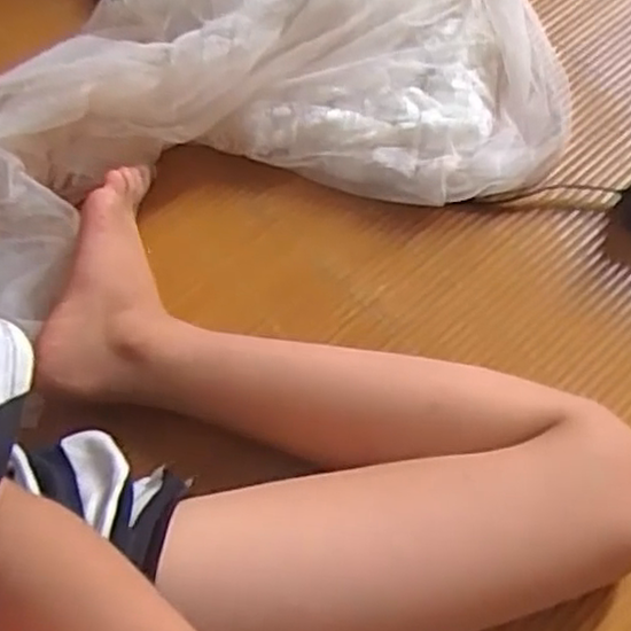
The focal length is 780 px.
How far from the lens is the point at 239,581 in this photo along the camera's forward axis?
1.312 ft

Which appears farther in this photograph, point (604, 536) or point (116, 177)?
point (116, 177)

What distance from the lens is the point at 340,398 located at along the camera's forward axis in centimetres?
47.4

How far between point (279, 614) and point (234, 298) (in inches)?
10.30

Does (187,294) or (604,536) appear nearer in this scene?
(604,536)

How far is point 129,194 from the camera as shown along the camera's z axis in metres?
0.57

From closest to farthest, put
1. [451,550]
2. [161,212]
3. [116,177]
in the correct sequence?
[451,550]
[116,177]
[161,212]

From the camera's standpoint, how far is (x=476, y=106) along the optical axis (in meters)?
0.62

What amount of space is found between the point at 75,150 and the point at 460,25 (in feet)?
1.12

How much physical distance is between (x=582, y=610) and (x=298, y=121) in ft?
1.32

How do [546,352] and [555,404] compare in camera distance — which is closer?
[555,404]

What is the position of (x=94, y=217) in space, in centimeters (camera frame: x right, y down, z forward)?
(-15.5, -6.9, 55.3)

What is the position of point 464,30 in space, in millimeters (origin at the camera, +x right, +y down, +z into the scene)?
(129, -248, 668)

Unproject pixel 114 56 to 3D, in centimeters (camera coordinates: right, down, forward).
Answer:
(-15.6, -20.2, 60.8)

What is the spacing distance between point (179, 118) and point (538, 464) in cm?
35.7

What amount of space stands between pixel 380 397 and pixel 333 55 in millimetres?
295

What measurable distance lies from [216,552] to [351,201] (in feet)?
1.02

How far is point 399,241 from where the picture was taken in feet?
1.94

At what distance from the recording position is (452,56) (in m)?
0.64

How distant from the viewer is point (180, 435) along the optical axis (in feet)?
1.73

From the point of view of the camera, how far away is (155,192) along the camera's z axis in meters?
0.63

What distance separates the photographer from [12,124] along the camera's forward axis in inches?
21.86

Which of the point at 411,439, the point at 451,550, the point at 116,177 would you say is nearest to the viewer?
the point at 451,550
